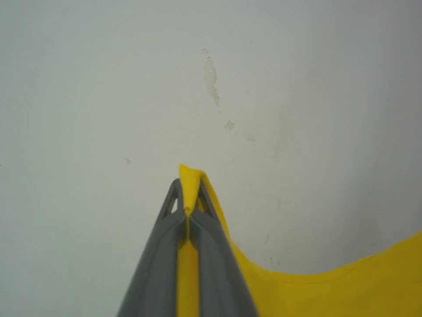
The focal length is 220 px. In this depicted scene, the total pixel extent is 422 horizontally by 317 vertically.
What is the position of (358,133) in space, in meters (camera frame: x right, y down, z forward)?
(0.305, -0.052, 0.466)

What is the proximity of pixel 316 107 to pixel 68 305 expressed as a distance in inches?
23.31

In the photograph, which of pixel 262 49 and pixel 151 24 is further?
pixel 262 49

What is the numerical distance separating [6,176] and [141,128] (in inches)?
9.09

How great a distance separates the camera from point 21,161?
313mm

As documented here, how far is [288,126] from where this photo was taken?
1.366 ft

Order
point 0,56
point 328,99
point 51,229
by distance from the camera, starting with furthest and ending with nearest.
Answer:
1. point 328,99
2. point 51,229
3. point 0,56

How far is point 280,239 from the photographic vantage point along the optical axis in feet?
1.503

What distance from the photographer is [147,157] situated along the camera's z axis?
0.352 metres

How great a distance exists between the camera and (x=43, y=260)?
0.341 metres

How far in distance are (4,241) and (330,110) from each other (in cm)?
63.8

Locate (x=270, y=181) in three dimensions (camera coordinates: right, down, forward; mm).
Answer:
(114, 46, 429)

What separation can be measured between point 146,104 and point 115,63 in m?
0.074

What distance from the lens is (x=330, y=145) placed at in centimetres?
45.3

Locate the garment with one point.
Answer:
(355, 286)

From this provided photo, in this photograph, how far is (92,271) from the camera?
361mm

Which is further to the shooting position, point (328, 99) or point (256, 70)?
point (328, 99)

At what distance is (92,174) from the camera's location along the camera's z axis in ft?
1.101
